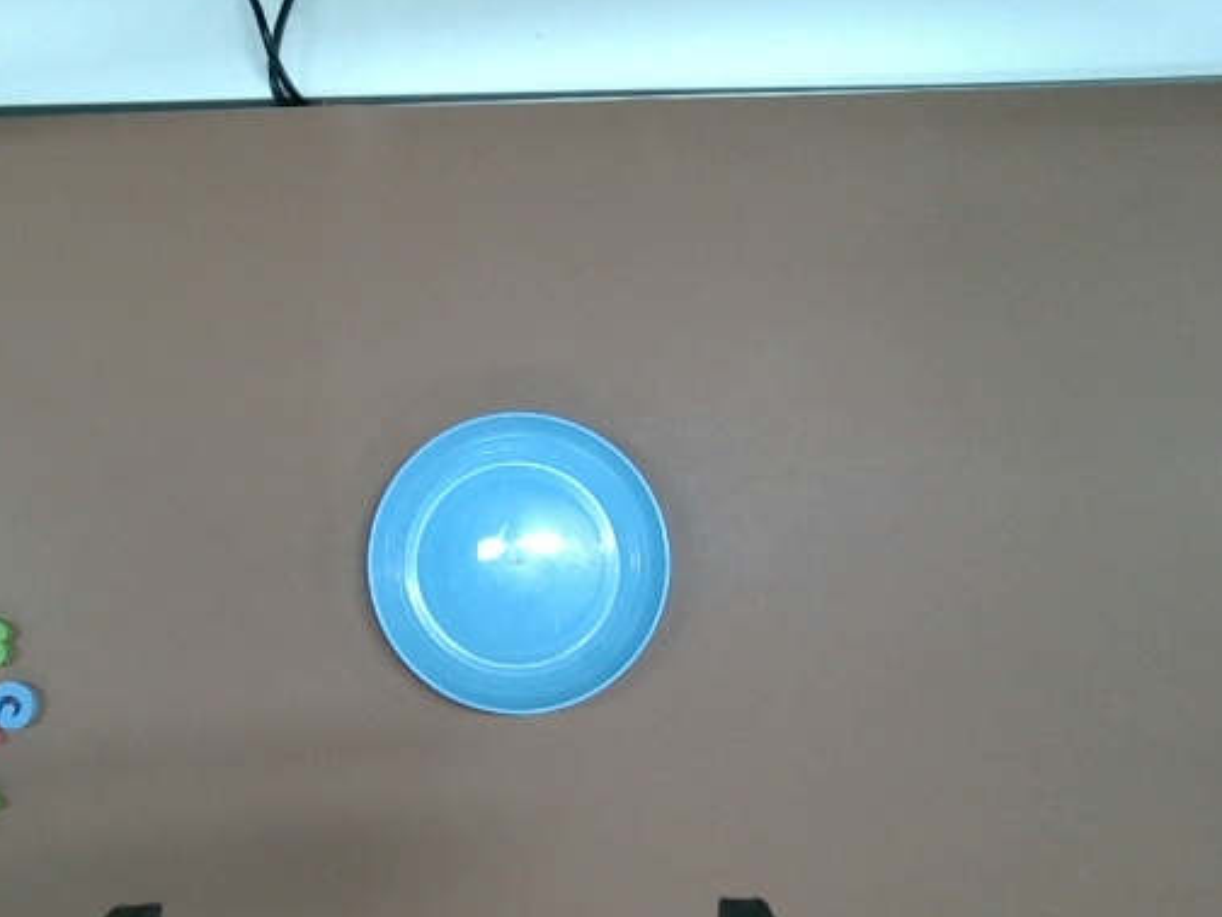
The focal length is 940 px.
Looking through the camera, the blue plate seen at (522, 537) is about 63.5 cm away.
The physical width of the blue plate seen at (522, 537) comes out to 19.9 cm.
